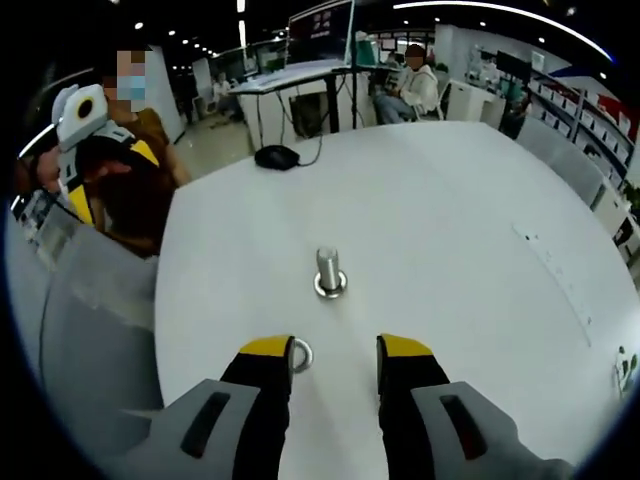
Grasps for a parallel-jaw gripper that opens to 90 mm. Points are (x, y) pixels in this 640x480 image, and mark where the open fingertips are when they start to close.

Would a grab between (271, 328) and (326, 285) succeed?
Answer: No

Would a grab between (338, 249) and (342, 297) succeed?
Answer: Yes

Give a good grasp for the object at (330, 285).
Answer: [[309, 269], [349, 267]]

